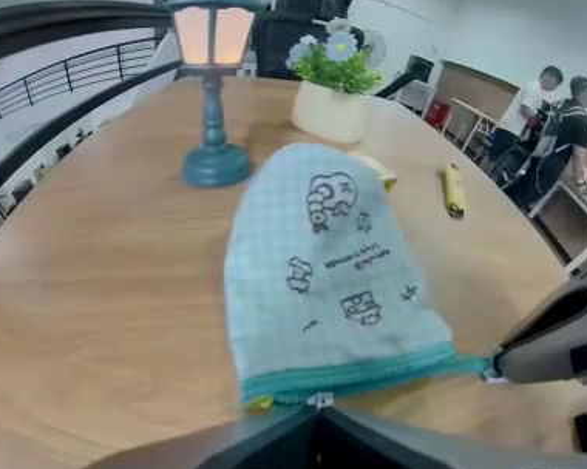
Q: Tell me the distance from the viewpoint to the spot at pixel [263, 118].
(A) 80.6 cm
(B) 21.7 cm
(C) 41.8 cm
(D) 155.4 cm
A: (C)
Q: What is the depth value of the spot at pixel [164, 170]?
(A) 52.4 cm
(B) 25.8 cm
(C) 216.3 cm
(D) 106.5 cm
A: (B)
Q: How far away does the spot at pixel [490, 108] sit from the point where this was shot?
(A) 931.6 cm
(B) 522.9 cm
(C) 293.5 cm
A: (C)
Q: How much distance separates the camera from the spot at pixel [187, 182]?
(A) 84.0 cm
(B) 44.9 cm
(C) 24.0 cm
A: (C)
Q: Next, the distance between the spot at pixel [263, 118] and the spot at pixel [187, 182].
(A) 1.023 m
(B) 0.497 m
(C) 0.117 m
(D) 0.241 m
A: (D)
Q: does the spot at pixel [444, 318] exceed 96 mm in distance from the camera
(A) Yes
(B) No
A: (A)
